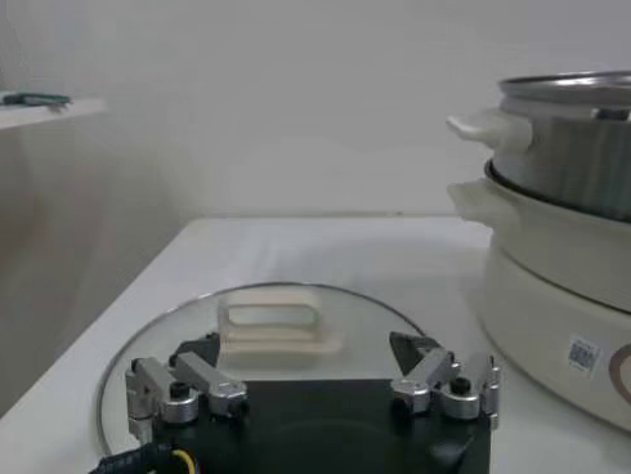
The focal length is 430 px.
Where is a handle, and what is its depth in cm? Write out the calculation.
Position in the image: (482, 206)
Opposite edges: (469, 220), (495, 192)
Span in pixels = sqrt((495 - 469)^2 + (220 - 192)^2) = 38 px
Real span: about 3.0 cm
Distance = focal length * real span / span in pixels = 430 * 3.0 / 38 = 33.9 cm
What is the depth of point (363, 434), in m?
0.137
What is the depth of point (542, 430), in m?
0.288
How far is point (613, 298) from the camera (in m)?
0.252
